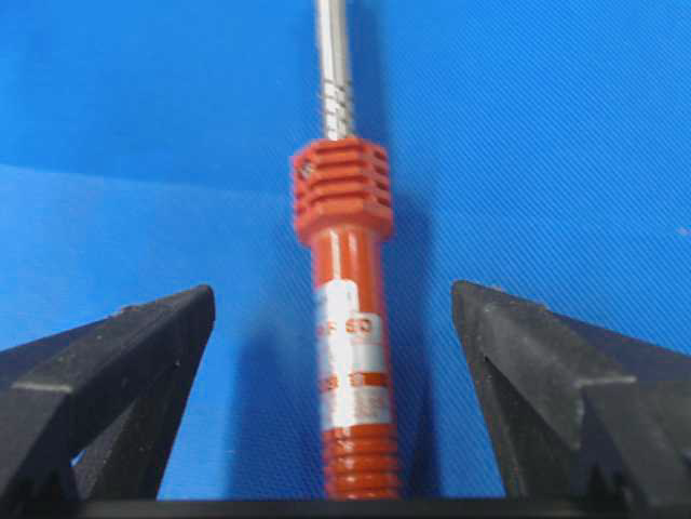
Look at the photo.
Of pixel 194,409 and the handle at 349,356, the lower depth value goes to the handle at 349,356.
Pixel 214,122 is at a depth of 0.21 m.
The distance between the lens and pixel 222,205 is 0.20 m.
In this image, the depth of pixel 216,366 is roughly 0.18 m.
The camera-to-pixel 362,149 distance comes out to 0.16 m.
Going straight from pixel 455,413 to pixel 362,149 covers 0.07 m.
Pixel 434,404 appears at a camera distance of 0.17 m.
